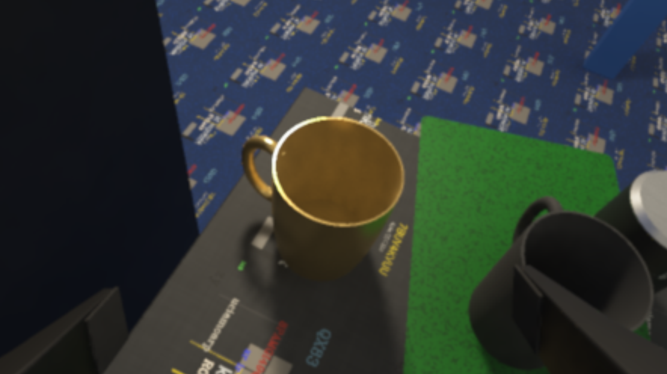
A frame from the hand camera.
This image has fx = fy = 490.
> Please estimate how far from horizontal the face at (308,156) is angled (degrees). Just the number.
88
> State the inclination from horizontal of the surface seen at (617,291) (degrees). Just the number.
88
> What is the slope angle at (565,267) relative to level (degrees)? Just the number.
88
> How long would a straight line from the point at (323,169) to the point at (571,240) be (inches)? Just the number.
7.6
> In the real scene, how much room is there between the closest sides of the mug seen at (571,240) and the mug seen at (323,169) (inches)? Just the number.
3.3
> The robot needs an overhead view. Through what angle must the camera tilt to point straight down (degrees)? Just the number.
34
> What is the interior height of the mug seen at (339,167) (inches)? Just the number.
3.9
